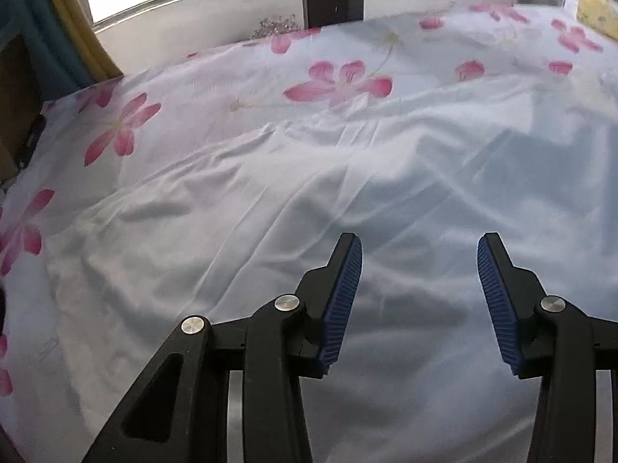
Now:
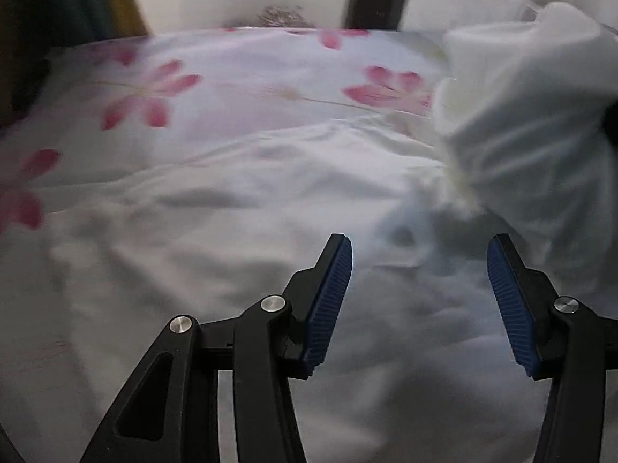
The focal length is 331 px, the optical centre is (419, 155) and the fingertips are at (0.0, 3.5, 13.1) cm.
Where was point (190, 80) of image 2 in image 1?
[154, 108]
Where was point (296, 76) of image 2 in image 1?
[244, 86]
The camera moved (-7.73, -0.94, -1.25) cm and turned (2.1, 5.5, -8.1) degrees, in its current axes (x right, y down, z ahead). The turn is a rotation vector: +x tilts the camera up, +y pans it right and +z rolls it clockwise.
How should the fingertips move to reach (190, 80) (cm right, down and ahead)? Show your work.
In image 1: (154, 108)
Lens distortion: too large to triangulate
Depth by eye: about 24.7 cm
Right of the camera: about -21.1 cm
Down from the camera: about -6.9 cm
Offset = (right, down, depth) - fingertips = (-21.1, -6.9, 24.7) - (0.0, 3.5, 13.1) = (-21.1, -10.4, 11.6) cm
Between the fingers? no
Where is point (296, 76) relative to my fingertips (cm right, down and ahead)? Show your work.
In image 1: (244, 86)
Lens distortion: too large to triangulate
Depth by eye: about 29.5 cm
Right of the camera: about -11.7 cm
Down from the camera: about -7.6 cm
Offset = (right, down, depth) - fingertips = (-11.7, -7.6, 29.5) - (0.0, 3.5, 13.1) = (-11.7, -11.1, 16.4) cm
Between the fingers? no
